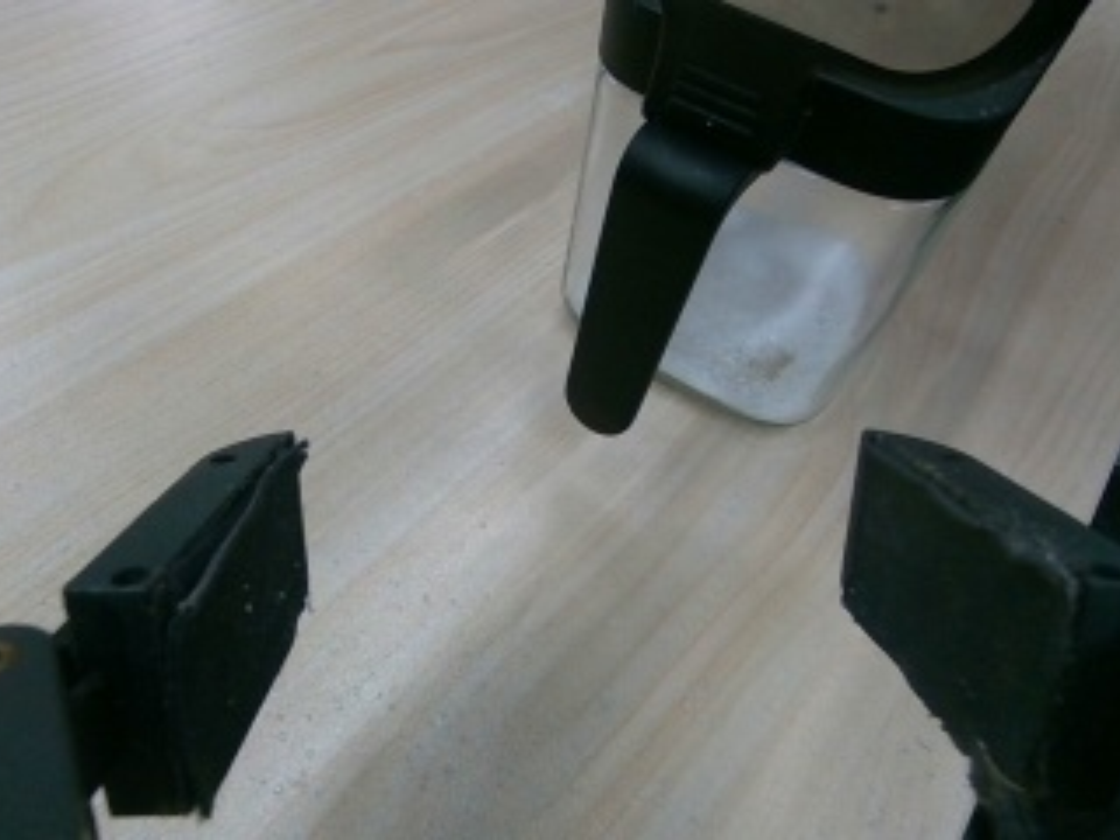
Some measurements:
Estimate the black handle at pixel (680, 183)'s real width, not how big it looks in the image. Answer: 16 mm
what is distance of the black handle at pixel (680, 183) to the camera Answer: 114 mm
